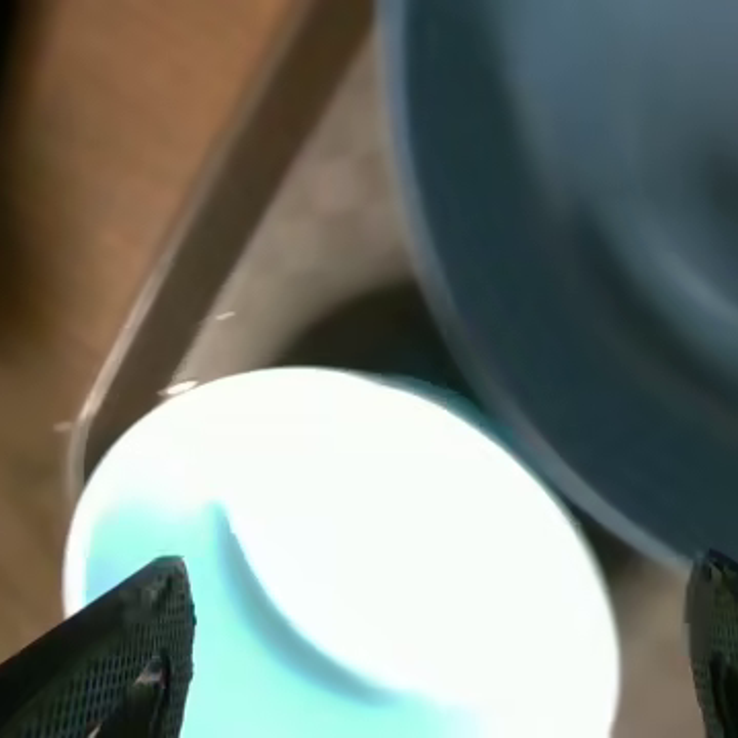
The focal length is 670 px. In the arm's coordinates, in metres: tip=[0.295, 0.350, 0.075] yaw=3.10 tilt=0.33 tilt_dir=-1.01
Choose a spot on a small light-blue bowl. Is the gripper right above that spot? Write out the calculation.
Small light-blue bowl: pixel (345, 554)
Where the gripper would land: (501, 450)
Offset right in the image ≈ -0.043 m
Offset up in the image ≈ -0.032 m
Image right, in the arm's axes = (cos(yaw), sin(yaw)) = (cos(3.10), sin(3.10)) = (-0.999, 0.042)
Image up, in the arm's axes = (-sin(yaw), cos(yaw)) = (-0.042, -0.999)
Move = offset right · image right + offset up · image up = -0.043 · (-0.999, 0.042) + (-0.032) · (-0.042, -0.999) = (0.044, 0.030) m
Goal = tip + move = (0.295, 0.350) + (0.044, 0.030) = (0.339, 0.380) m
Length of the move = √(0.044² + 0.030²) = 0.053 m
Lined up (within 0.02 m)? 0.053 ≥ 0.02, so no
